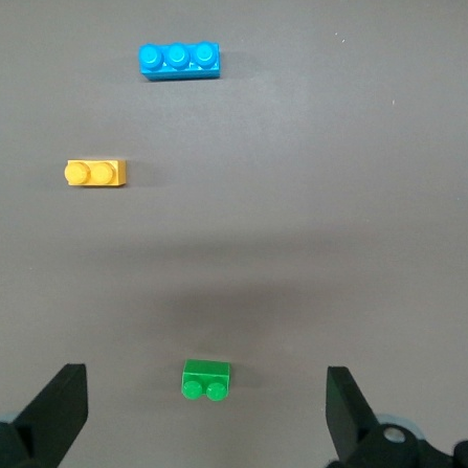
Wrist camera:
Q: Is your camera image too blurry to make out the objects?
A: No, the objects on the surface are clear enough to make out.
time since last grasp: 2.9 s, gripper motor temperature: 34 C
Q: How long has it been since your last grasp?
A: It has been 2.9 s since my last grasp.
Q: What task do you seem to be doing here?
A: I seem to be getting ready to pick up one of the toy bricks from the grey surface.
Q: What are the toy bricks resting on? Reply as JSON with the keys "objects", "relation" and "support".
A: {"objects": "toy bricks", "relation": "on", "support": "grey surface"}
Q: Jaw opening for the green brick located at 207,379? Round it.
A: A gripper closing on the green brick located at 207,379 needs an opening of about 6 cm.
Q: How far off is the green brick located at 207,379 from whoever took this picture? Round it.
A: In camera coordinates, the green brick located at 207,379 has a depth of 54 cm.
